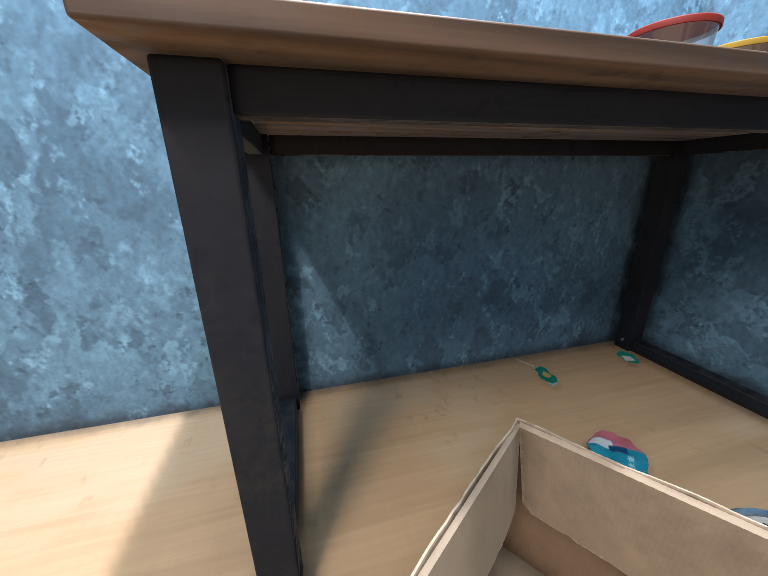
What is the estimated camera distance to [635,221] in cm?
109.7

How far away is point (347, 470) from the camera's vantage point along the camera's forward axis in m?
0.706

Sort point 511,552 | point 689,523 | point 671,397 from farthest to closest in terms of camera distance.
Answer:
point 671,397 → point 511,552 → point 689,523

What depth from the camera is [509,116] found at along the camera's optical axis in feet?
1.146

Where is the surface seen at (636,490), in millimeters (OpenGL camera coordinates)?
(302, -242, -385)

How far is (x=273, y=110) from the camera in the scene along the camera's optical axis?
11.53 inches

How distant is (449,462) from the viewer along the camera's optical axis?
2.367ft

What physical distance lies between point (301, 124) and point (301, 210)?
26.6 cm

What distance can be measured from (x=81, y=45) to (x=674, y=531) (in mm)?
1208

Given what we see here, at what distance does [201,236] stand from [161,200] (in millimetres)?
572

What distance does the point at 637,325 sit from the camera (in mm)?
1137

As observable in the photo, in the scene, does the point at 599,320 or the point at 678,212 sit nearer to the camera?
the point at 678,212

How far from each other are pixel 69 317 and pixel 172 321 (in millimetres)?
212

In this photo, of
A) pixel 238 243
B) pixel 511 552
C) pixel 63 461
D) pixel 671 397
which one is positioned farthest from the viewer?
pixel 671 397

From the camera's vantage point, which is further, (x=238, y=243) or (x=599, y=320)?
(x=599, y=320)

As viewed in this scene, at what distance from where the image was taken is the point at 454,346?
1064 mm

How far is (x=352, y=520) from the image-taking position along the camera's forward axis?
1.974 feet

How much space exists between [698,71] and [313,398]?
0.972m

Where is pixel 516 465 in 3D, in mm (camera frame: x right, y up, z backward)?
(193, -258, -470)

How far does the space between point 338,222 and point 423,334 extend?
437mm

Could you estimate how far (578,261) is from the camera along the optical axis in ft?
3.565

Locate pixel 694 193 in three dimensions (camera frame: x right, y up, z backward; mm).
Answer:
(955, 291, -992)
